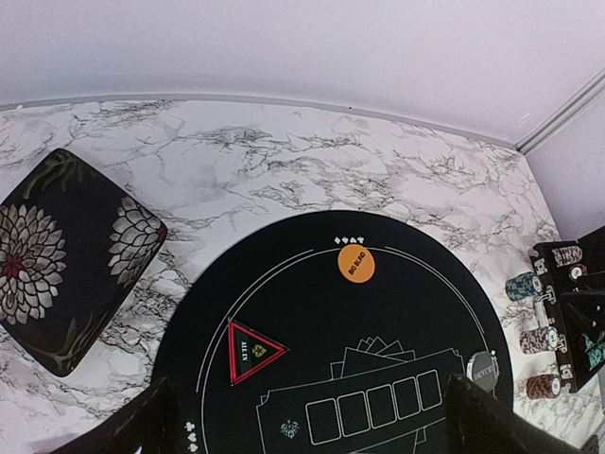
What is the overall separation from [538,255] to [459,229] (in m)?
0.200

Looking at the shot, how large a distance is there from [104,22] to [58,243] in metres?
0.279

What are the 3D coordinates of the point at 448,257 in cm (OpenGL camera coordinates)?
(20.6, -3.6, -43.8)

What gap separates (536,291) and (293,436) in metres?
0.408

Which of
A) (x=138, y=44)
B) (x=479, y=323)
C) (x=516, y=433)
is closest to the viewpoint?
(x=516, y=433)

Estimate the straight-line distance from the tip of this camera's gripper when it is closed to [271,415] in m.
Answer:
0.228

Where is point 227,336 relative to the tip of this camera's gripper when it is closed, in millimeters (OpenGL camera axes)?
(-82, -49, -207)

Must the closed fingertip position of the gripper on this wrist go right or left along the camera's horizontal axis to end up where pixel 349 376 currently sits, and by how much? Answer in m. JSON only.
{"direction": "right", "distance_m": 0.043}

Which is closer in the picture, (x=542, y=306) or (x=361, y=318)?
(x=361, y=318)

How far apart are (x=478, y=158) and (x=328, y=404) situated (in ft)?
1.823

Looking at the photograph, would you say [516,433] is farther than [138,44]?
No

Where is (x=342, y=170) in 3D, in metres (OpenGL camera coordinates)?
(0.048, 0.088, -0.443)

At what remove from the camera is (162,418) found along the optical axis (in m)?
0.080

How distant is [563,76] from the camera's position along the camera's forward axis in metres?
0.487

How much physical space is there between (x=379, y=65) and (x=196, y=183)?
0.337 meters

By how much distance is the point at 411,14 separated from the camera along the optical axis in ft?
1.202

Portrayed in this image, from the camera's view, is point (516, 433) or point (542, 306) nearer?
point (516, 433)

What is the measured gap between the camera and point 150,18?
306 mm

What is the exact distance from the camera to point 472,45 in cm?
42.2

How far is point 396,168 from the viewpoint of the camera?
483mm

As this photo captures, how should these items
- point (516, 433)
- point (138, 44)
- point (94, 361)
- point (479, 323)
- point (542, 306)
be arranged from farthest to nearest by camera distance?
point (542, 306), point (479, 323), point (138, 44), point (94, 361), point (516, 433)

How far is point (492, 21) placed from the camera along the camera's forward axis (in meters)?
0.373

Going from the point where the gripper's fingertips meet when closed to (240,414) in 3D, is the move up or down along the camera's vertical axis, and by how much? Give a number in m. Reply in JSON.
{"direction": "down", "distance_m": 0.122}

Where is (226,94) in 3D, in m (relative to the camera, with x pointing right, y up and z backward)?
(-0.125, 0.212, -0.446)

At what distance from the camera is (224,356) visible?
0.291 m

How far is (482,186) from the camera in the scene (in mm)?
551

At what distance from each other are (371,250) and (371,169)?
0.133 metres
